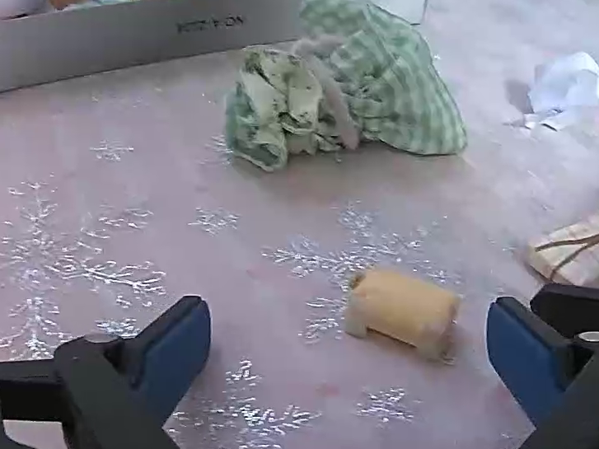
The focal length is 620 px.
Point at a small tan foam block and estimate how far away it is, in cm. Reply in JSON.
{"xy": [409, 310], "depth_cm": 17.3}
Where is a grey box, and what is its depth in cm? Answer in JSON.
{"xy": [11, 53], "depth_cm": 25.2}
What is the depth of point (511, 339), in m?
0.129
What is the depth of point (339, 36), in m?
0.241
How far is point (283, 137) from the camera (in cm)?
22.4
